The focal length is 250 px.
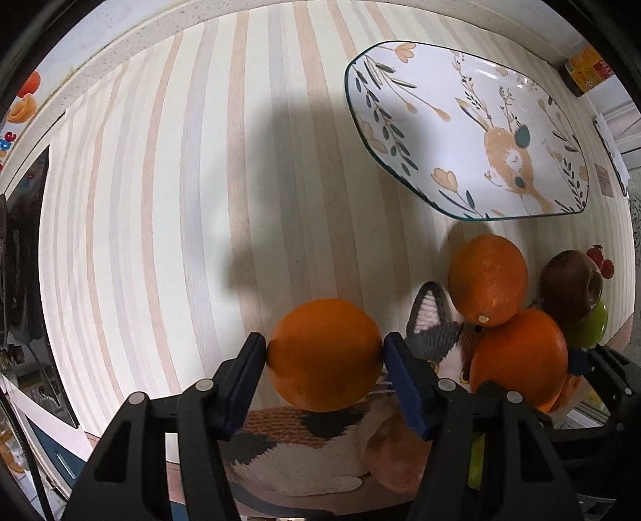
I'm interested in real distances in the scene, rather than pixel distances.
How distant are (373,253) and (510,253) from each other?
0.08 metres

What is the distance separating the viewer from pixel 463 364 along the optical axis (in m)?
0.14

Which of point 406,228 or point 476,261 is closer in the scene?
point 476,261

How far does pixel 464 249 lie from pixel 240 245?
0.12m

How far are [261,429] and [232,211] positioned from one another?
14.8 centimetres

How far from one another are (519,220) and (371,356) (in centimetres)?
15.4

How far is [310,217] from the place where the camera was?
0.14 metres

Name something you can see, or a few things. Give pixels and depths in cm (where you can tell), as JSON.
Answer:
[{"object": "striped tabletop", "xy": [160, 200], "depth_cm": 14.0}, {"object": "small orange", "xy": [325, 355], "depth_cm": 9.7}, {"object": "cat-patterned mat", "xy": [281, 449], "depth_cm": 14.3}, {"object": "brownish fruit", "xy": [395, 457]}]

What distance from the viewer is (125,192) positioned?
0.14 m

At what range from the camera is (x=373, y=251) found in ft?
0.46

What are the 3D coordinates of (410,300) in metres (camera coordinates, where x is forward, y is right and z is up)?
(0.141, 0.053, -0.017)

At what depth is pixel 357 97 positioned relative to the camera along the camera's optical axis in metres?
0.12

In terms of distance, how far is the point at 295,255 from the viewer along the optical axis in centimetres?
14.1

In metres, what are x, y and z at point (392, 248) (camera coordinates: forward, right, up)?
(0.141, 0.042, 0.014)

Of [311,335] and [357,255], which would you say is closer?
[311,335]

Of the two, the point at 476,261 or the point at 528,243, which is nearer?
the point at 476,261

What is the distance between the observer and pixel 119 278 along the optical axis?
0.462ft

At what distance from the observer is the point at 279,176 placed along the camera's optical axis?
140 mm
